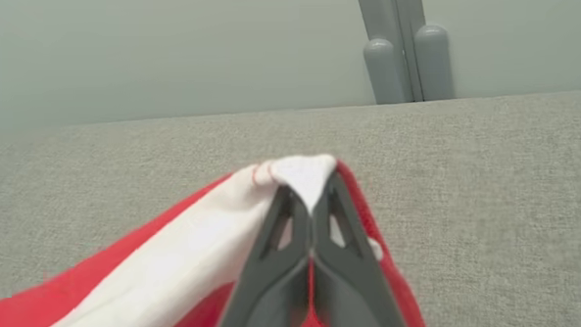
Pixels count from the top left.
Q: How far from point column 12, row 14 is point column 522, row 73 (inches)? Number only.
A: 25.9
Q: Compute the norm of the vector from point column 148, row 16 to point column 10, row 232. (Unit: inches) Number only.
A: 14.2
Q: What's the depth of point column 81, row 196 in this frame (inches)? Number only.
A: 12.7
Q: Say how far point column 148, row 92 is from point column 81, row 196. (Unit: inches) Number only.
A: 16.1
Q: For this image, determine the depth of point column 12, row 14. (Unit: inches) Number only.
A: 25.3
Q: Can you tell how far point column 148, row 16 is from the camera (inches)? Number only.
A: 23.6
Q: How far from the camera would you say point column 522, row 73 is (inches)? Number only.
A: 21.4
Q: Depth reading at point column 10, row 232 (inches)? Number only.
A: 12.6
